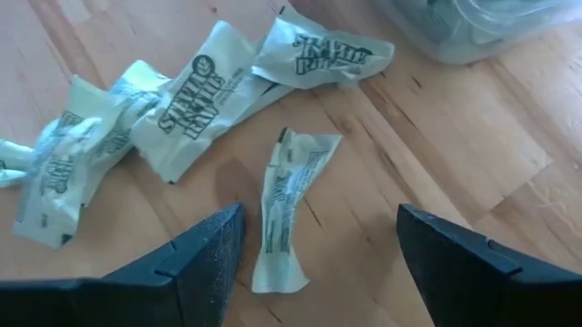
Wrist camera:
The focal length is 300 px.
Before grasping the container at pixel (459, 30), what lateral and vertical alignment move is needed? Give it in millimeters. Answer: 54 mm to the right and 65 mm up
State the lateral offset of the packet at pixel (304, 151) with respect to the gripper tips. Give it in millimeters. Answer: 7 mm to the left
In the camera on the hand, the packet at pixel (304, 151) is how much up or down from the gripper center line? Give it in millimeters. Answer: 20 mm up
